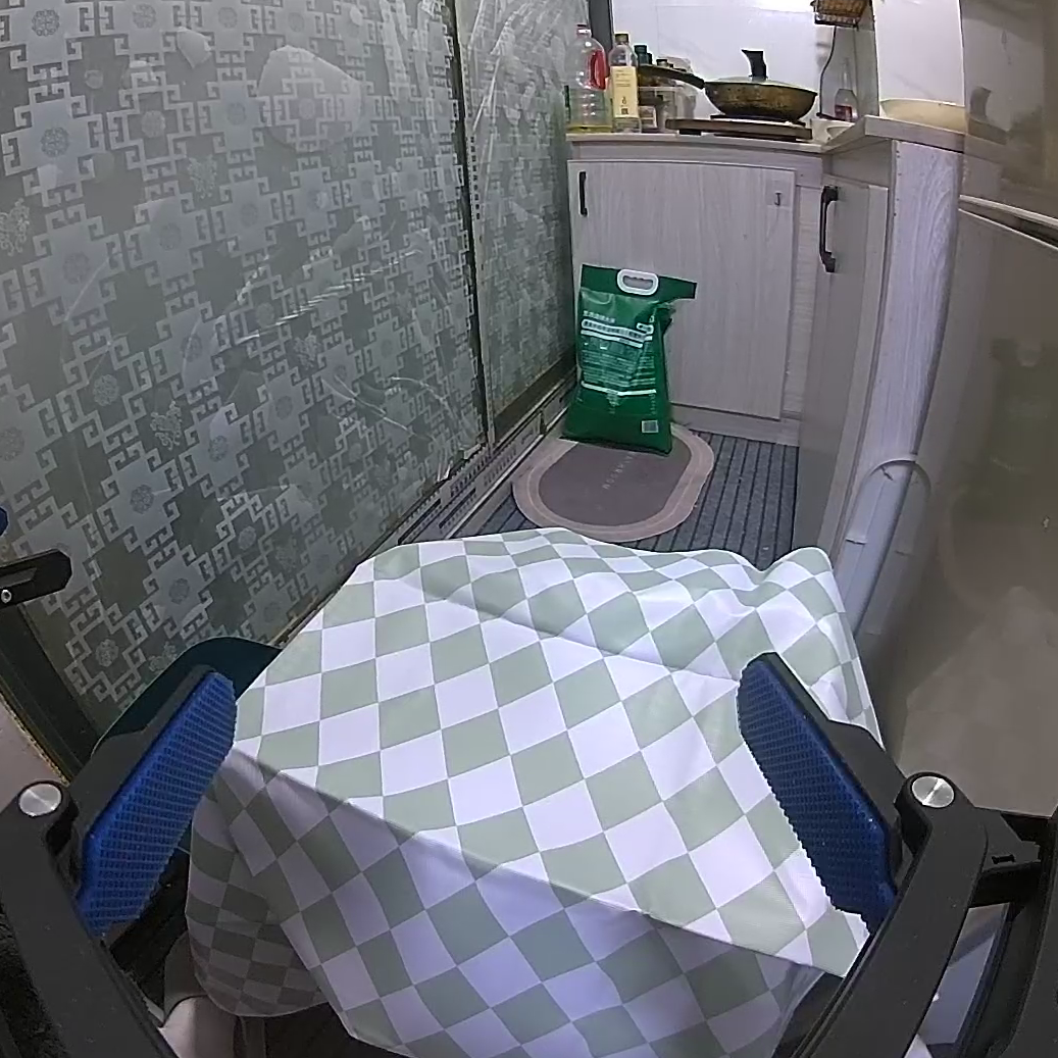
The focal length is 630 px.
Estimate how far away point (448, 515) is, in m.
1.128
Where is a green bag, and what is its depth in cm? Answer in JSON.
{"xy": [624, 308], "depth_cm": 139.1}
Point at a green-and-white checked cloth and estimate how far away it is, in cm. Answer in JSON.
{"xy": [488, 819], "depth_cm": 23.1}
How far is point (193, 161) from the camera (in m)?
0.524
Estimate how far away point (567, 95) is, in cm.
125.7
